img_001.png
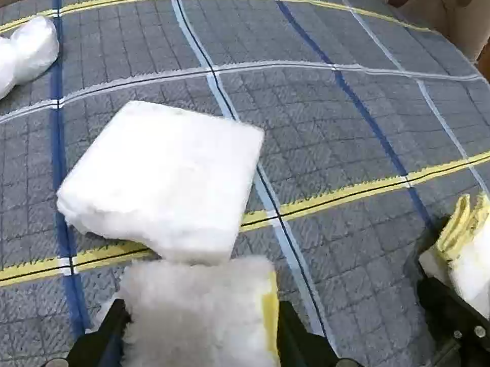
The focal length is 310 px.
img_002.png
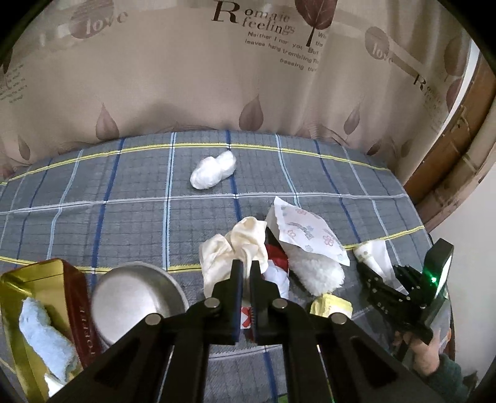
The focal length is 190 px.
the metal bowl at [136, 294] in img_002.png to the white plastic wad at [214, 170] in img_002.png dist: 8 inches.
